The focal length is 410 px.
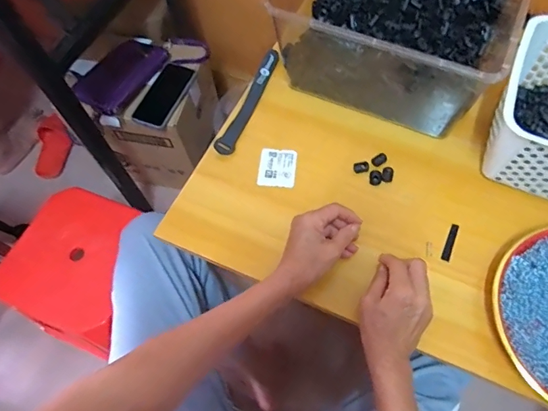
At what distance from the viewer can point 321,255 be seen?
1.477 feet

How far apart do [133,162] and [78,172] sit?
31.8 cm

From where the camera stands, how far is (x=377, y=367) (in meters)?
0.406

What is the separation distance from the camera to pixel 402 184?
55.0 centimetres

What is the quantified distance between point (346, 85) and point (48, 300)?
2.138 ft

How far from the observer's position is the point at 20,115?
4.115 ft

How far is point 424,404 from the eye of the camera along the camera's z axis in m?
0.560

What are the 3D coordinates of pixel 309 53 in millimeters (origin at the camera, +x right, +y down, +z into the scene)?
(52, -216, 593)

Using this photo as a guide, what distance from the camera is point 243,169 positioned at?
577mm

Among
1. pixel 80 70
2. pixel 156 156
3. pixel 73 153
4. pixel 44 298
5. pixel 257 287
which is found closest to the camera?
pixel 257 287

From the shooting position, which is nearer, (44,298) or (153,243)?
(153,243)

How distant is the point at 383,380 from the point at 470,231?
229 mm

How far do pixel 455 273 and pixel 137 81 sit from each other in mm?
742

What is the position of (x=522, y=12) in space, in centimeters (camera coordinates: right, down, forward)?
(29.5, -22.9, 48.1)

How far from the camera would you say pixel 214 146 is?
0.577 meters

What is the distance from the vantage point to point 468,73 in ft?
1.454

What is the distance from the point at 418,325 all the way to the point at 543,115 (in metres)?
0.352

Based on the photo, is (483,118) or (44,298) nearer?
(483,118)

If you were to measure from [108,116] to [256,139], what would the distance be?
445 mm

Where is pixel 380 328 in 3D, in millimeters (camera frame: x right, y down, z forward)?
(111, 128, 419)

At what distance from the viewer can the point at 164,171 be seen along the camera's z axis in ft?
3.690

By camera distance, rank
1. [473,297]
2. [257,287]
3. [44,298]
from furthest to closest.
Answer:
[44,298], [473,297], [257,287]
